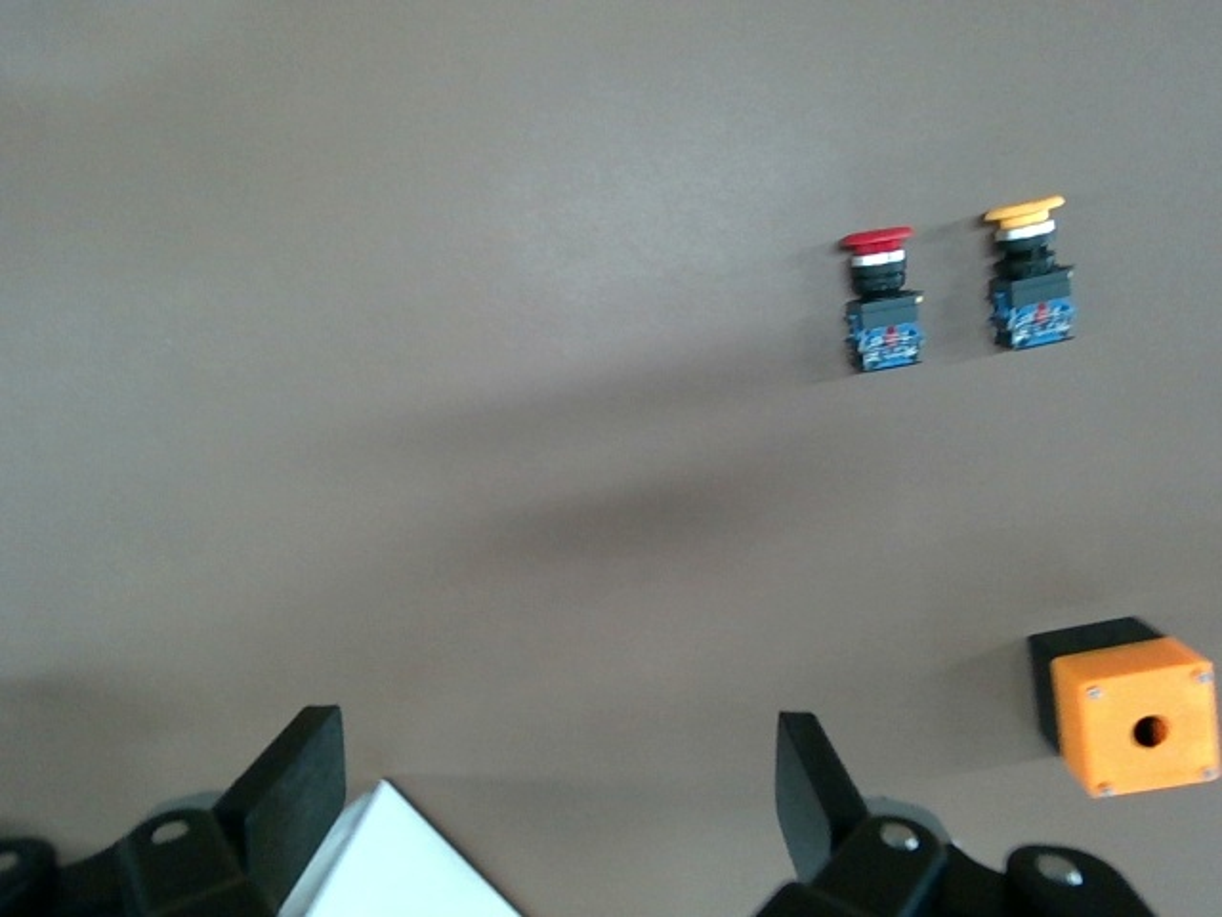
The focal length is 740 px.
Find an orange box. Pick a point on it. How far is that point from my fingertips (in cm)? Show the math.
Where the fingertips would meet: pixel (567, 730), depth: about 16.4 cm
Orange box: pixel (1127, 713), depth: about 42.7 cm
Forward = object depth - fingertip depth = 42.7 - 16.4 = 26.3 cm
Right of the fingertips: about 31.0 cm
Down from the fingertips: about 8.7 cm
Straight-line distance = sqrt(forward^2 + right^2 + down^2) = sqrt(26.3^2 + 31.0^2 + 8.7^2) = 41.6 cm
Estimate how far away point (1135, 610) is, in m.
0.478
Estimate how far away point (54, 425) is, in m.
0.483
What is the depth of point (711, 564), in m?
0.485
